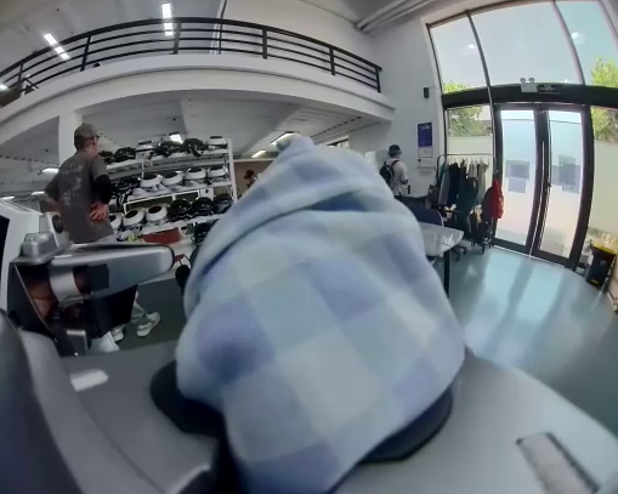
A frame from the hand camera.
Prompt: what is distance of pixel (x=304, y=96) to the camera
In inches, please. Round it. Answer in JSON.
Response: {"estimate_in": 86}

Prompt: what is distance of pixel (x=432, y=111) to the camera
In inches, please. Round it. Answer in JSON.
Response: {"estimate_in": 97}

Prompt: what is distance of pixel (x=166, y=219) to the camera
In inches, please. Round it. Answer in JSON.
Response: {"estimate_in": 76}

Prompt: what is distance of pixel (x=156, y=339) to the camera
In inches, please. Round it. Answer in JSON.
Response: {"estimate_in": 44}

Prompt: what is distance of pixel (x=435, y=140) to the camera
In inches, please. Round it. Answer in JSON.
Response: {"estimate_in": 103}

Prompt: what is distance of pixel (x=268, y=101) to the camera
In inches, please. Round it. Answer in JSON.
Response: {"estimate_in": 104}

